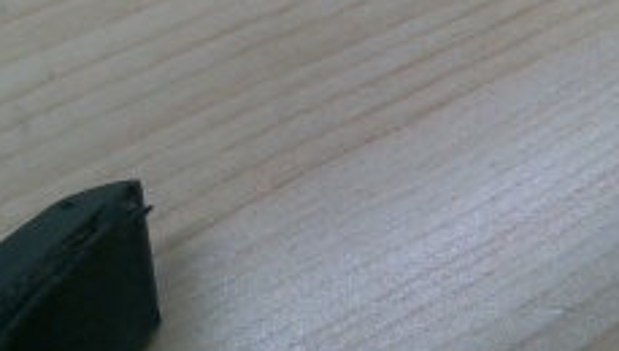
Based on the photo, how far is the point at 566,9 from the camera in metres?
0.12

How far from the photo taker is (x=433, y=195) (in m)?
0.10

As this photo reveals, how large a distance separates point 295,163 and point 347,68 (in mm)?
23

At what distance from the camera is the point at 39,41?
128mm

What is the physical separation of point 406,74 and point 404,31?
0.01 meters

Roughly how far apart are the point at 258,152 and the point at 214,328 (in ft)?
0.11

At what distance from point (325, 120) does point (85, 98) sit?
0.156 feet

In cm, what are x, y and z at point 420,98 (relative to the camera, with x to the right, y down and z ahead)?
(2.2, -1.5, 11.2)

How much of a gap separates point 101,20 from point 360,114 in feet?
0.20

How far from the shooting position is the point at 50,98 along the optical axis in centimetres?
12.1

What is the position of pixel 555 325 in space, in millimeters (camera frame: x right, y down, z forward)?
(40, 24, 91)

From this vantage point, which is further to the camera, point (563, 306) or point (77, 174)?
point (77, 174)

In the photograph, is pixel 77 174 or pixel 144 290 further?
pixel 77 174

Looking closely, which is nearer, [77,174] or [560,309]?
[560,309]

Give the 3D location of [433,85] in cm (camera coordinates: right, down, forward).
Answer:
(2.5, -1.8, 11.3)

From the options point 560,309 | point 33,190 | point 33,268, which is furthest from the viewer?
point 33,190

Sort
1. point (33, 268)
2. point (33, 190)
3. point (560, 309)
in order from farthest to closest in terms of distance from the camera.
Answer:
point (33, 190) > point (560, 309) > point (33, 268)

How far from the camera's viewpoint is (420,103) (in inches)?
4.38

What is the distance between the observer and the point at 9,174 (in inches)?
4.51

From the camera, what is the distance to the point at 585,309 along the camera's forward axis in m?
0.09

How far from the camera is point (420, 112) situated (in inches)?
4.35

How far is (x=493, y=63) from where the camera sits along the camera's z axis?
11.3 cm

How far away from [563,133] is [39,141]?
99 mm
